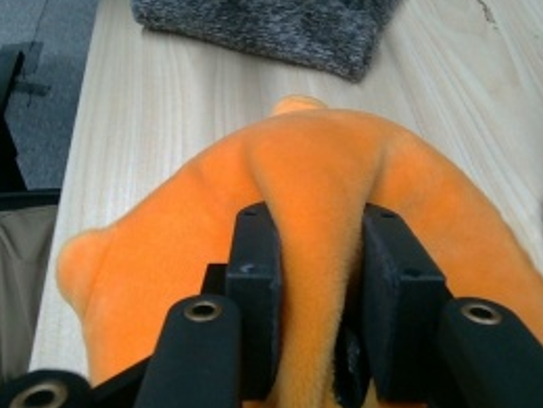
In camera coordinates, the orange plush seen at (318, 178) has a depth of 11 centimetres.
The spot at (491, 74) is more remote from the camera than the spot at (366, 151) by 14 centimetres.
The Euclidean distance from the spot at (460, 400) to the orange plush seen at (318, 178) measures 6 centimetres.
